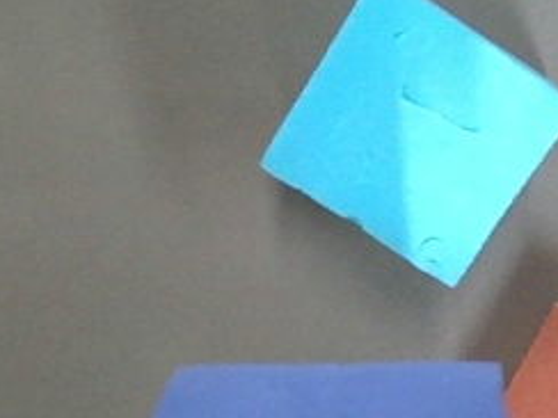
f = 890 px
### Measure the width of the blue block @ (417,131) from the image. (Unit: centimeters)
6.1

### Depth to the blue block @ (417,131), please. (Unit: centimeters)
22.6

